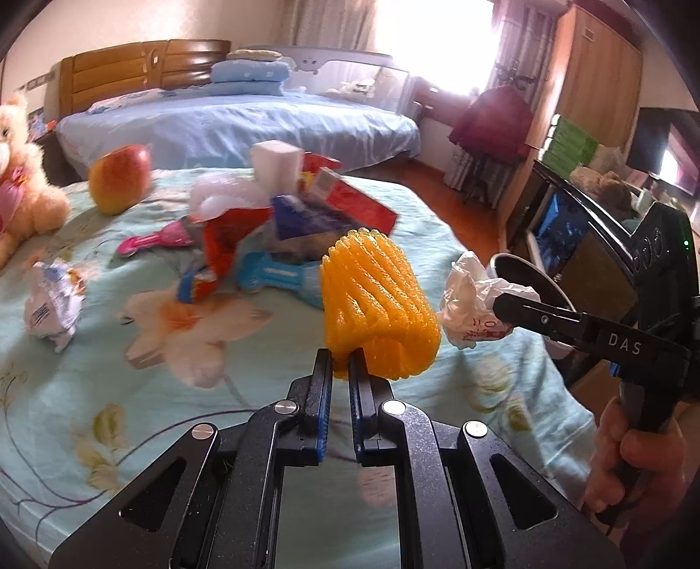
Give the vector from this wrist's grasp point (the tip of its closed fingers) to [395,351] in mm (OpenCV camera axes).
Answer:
(26, -7, -17)

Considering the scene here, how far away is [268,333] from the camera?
177 millimetres

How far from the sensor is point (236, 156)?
486mm

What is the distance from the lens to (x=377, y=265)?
0.432ft

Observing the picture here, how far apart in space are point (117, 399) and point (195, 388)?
0.181 feet

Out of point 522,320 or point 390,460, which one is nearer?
point 390,460

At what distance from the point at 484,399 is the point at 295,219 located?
200mm

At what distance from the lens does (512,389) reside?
0.167 meters

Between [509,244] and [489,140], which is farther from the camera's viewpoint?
[489,140]

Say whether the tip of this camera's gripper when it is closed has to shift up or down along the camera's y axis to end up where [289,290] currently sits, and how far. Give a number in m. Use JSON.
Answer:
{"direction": "up", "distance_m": 0.032}

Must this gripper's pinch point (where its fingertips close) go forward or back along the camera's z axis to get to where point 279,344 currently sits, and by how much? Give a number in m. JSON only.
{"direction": "forward", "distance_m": 0.041}

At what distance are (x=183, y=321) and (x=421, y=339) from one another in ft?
0.505

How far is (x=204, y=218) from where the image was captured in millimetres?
201

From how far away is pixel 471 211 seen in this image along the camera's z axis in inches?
74.89

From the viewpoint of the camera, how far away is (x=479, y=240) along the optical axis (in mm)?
1534

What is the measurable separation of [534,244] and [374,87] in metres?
1.561

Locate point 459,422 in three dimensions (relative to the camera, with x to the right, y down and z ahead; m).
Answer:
(0.081, 0.089, 0.149)

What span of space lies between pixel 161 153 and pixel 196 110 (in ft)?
0.539

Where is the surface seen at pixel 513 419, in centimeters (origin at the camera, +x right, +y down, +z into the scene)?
(12.1, 9.0, 13.9)

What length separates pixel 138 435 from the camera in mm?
103

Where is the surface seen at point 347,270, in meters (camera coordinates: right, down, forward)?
(0.005, -0.008, 0.129)

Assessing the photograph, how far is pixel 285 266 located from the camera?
0.208 meters

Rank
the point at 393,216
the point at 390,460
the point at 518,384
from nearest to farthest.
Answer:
the point at 390,460
the point at 518,384
the point at 393,216

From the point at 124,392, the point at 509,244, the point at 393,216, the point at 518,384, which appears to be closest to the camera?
the point at 124,392

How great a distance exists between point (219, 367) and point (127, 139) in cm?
56.1

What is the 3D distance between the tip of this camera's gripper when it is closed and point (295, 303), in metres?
0.080

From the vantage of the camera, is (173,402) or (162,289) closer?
(173,402)
